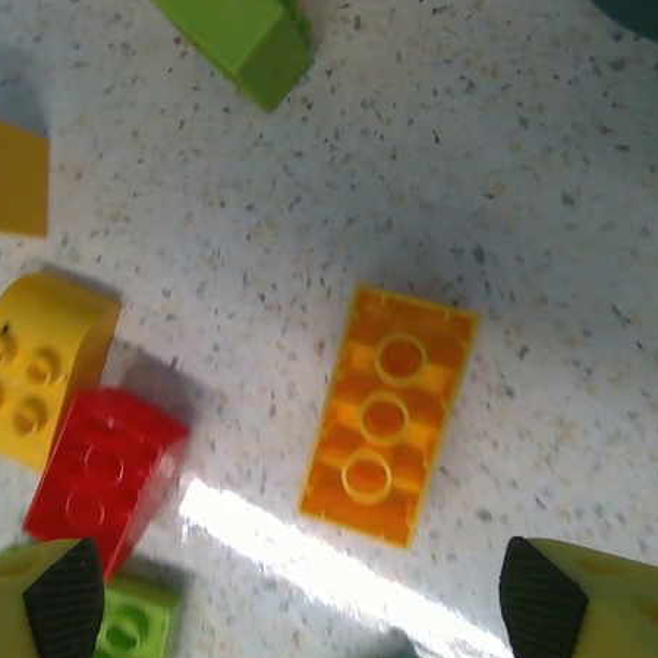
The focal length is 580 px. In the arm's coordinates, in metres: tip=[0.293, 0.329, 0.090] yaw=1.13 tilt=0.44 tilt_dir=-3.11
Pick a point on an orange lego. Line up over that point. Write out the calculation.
Orange lego: at (389, 415)
Where the gripper would land: (347, 470)
Offset right in the image ≈ 0.011 m
Offset up in the image ≈ 0.015 m
Image right, in the arm's axes = (cos(yaw), sin(yaw)) = (cos(1.13), sin(1.13)) = (0.427, 0.904)
Image up, in the arm's axes = (-sin(yaw), cos(yaw)) = (-0.904, 0.427)
Move = offset right * image right + offset up * image up = 0.011 * (0.427, 0.904) + 0.015 * (-0.904, 0.427) = (-0.009, 0.016) m
Target = tip + move = (0.293, 0.329) + (-0.009, 0.016) = (0.284, 0.345) m
Distance to move = sqrt((-0.009)^2 + 0.016^2) = 0.018 m
Lined up before moving (within 0.02 m)? 0.018 < 0.02, so yes
